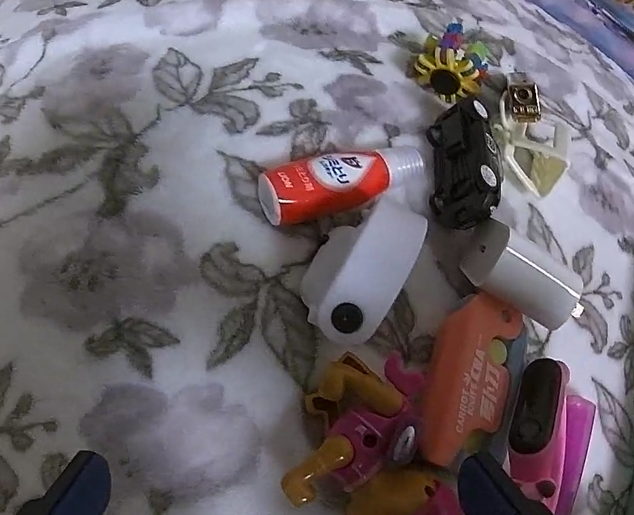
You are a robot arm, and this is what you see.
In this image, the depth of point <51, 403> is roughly 12.6 centimeters.
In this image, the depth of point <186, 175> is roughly 17.4 centimeters.
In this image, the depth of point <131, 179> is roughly 16.9 centimeters.
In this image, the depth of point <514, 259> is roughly 14.3 centimeters.
